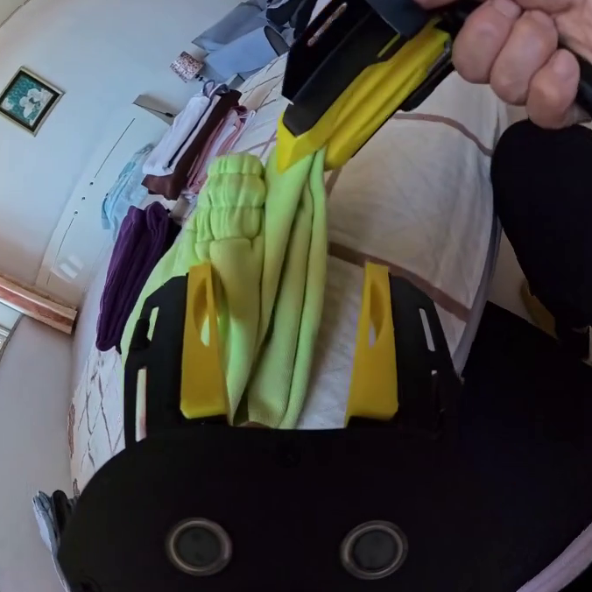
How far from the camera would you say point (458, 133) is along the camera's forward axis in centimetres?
21.1

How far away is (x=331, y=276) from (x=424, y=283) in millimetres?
87

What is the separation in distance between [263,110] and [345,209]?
524 millimetres

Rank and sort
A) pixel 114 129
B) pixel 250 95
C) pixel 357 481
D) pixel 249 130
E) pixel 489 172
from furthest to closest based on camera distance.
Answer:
pixel 114 129
pixel 250 95
pixel 249 130
pixel 489 172
pixel 357 481

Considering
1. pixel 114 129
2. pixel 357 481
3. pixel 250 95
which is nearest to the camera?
pixel 357 481

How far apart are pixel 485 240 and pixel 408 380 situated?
0.219 metres

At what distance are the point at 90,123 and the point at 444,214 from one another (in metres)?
2.754

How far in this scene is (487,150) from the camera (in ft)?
0.692

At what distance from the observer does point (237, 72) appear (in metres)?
1.705

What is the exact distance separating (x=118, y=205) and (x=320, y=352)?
6.613ft

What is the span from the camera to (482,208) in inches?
8.35

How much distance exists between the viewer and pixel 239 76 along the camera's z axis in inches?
68.34

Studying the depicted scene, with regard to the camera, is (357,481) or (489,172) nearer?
(357,481)

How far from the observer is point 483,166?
0.209m

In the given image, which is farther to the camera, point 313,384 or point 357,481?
point 313,384

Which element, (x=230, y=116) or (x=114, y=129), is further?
(x=114, y=129)

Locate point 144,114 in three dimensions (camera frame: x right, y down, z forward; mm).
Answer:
(-1429, -1691, 1624)

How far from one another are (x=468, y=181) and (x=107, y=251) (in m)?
2.370

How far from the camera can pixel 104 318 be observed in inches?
19.58

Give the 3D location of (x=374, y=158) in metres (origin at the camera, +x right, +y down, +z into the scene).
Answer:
(0.096, -0.160, 0.255)

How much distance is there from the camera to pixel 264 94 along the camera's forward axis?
1.997 feet

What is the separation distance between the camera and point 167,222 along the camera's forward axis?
0.551 meters

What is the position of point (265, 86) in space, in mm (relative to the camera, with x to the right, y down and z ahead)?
(-95, -719, 645)
